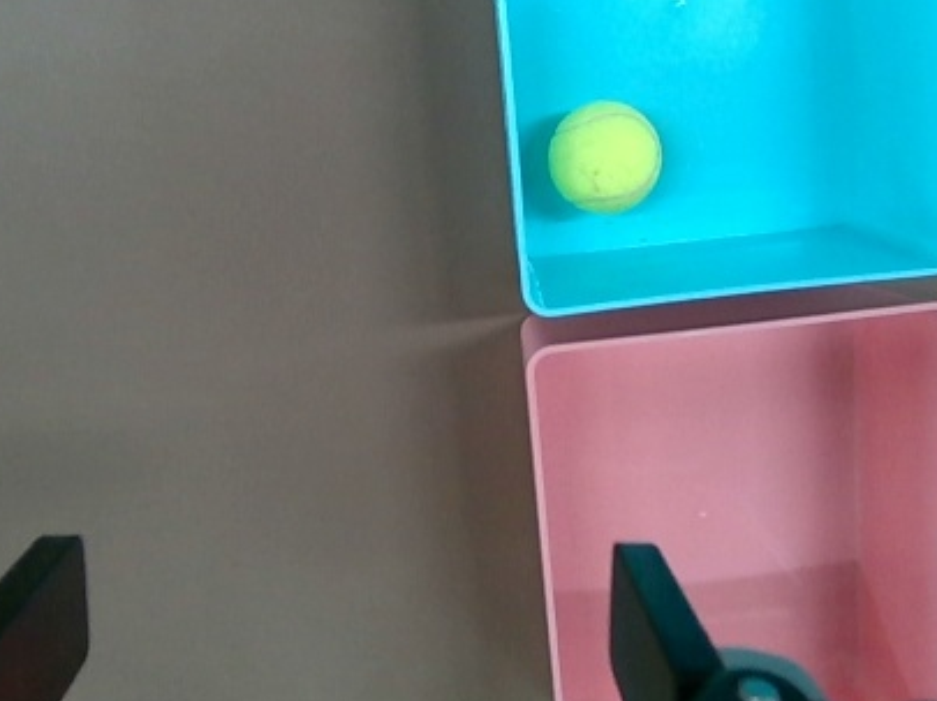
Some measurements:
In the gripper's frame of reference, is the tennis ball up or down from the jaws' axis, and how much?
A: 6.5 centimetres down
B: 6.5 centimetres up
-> B
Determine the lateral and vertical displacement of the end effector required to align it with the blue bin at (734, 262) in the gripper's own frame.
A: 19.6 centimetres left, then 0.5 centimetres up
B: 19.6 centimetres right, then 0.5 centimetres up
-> B
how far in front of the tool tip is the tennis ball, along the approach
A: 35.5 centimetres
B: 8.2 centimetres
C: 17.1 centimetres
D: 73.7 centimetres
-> A
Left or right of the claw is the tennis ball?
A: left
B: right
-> B
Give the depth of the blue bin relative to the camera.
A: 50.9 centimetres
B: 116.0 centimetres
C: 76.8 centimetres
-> A
